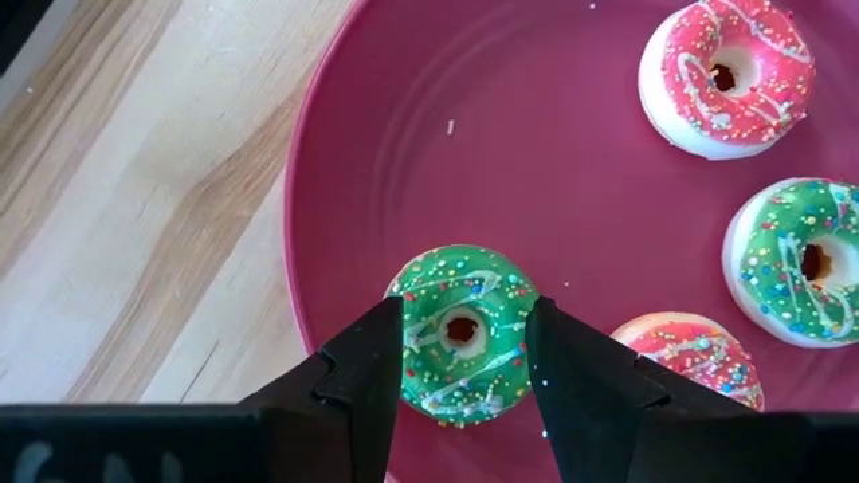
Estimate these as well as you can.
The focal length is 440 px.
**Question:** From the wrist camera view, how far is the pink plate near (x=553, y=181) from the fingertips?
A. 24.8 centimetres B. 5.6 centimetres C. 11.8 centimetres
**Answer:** B. 5.6 centimetres

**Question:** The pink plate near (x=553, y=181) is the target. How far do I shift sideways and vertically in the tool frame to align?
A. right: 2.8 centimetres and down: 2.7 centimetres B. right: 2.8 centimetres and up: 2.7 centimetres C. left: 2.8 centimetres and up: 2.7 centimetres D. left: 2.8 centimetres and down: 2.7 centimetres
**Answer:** B. right: 2.8 centimetres and up: 2.7 centimetres

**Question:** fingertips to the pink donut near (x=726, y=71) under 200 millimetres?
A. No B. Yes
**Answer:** B. Yes

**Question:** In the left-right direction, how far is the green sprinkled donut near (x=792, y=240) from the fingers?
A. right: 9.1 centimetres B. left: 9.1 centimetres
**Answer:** A. right: 9.1 centimetres

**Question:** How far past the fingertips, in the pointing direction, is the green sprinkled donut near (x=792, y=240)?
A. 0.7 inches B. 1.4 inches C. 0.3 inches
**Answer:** A. 0.7 inches

